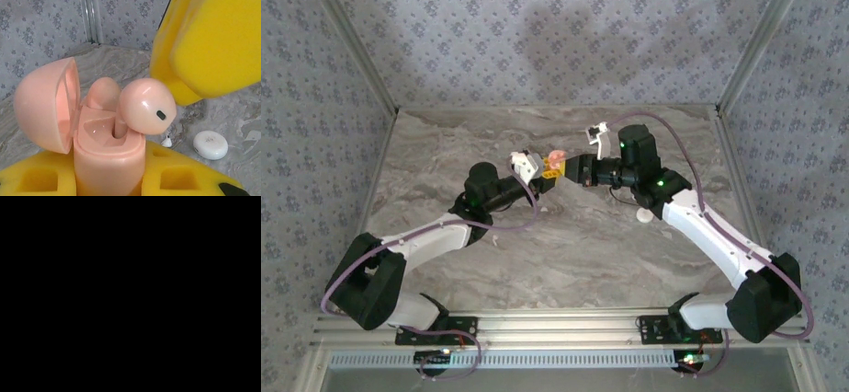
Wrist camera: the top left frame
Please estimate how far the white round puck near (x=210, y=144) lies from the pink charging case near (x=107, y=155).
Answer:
The actual distance between the white round puck near (x=210, y=144) and the pink charging case near (x=107, y=155) is close to 36.2 cm.
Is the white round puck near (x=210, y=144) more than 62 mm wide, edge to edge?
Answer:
nope
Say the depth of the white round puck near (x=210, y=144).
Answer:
From where the picture was taken, the white round puck near (x=210, y=144) is about 37.0 cm away.
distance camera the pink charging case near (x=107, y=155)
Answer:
The estimated depth of the pink charging case near (x=107, y=155) from the camera is 6.0 cm.
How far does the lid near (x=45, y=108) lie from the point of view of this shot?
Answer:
From where the picture was taken, the lid near (x=45, y=108) is about 6.1 cm away.
